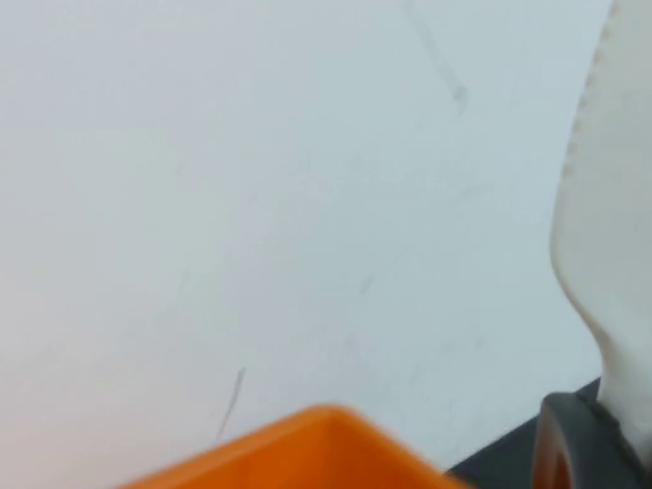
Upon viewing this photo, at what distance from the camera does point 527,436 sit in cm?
56.7

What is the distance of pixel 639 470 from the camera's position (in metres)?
0.088

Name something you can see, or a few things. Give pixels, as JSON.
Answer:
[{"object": "knife", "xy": [648, 225]}]

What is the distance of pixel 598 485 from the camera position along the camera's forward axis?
0.276 ft

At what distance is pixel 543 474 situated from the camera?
0.108 meters
